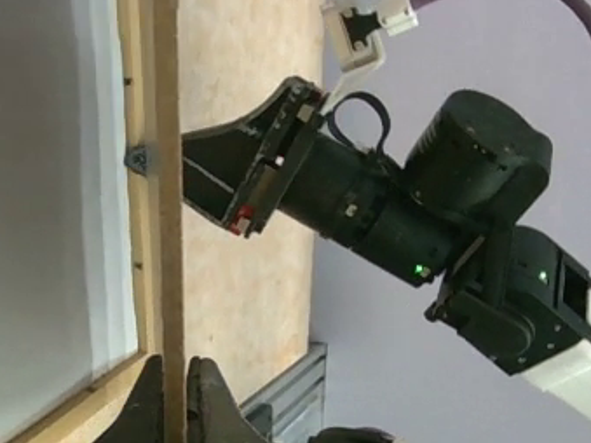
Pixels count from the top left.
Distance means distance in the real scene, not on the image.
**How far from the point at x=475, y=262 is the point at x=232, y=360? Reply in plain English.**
The actual distance between the point at x=232, y=360 and the point at x=475, y=262 is close to 31.6 cm.

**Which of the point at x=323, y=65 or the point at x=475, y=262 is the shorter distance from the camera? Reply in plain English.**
From the camera's viewpoint, the closer of the point at x=323, y=65 and the point at x=475, y=262 is the point at x=475, y=262.

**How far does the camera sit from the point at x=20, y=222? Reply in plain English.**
The photo places the point at x=20, y=222 at a depth of 40.8 cm.

